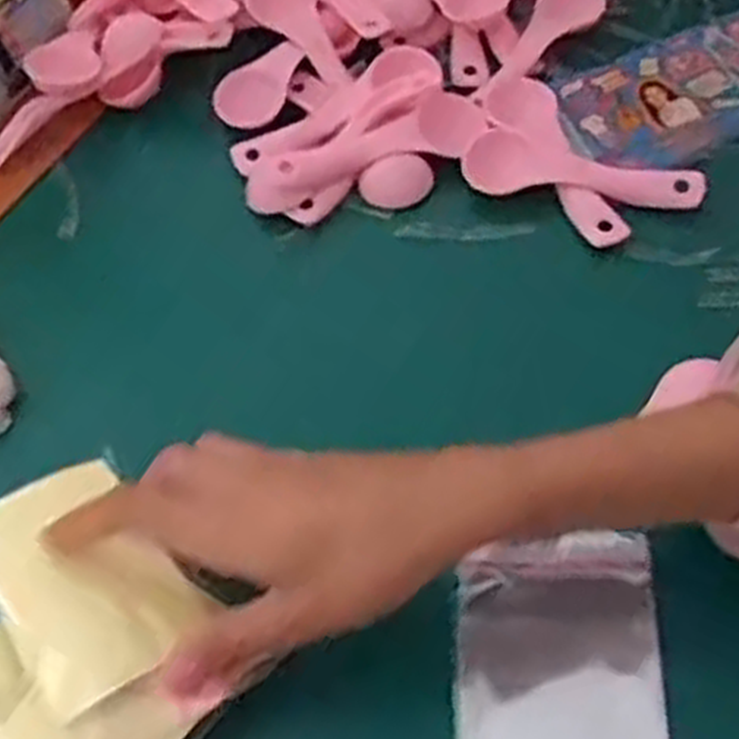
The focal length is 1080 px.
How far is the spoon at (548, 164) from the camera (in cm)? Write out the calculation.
Edge pixels: (462, 158), (706, 178)
Actual size across the line of sight ≈ 11.8 cm
Size in the image = √((706 − 462)² + (178 − 158)²) = 245 px
Distance from the camera = focal length × actual size / size in the image = 1080 × 11.8 / 245 = 52.0 cm
